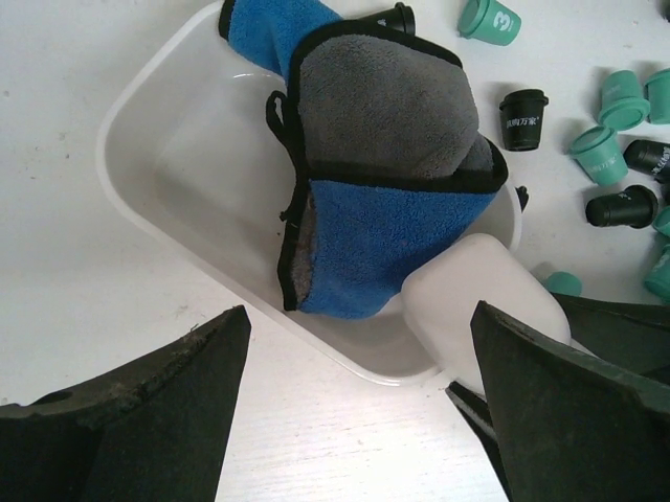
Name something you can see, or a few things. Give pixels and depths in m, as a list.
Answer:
- plush cloth (377,209): 0.242 m
- storage basket (199,157): 0.292 m

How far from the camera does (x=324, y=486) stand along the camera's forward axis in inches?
11.18

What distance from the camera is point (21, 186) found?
0.270m

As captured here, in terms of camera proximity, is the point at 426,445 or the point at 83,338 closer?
the point at 83,338

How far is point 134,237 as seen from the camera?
0.917ft

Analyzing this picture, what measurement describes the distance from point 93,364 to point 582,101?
0.444m

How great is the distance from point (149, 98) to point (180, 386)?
0.210 meters

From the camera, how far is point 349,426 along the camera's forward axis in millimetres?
292

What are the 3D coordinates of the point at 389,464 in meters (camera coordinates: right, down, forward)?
(0.040, 0.154, 0.294)

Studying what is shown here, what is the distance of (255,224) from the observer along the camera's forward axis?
0.295 meters

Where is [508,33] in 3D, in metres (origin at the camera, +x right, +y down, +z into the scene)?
(0.142, -0.180, 0.334)

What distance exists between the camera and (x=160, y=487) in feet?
0.276

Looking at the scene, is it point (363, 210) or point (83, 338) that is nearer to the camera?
point (363, 210)

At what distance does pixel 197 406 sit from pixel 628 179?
1.343 ft

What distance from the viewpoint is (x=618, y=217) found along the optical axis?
0.329m

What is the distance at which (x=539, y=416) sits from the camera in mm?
97

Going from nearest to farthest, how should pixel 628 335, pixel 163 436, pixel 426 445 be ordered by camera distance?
pixel 163 436 < pixel 628 335 < pixel 426 445

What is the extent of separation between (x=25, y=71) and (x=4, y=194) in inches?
3.41
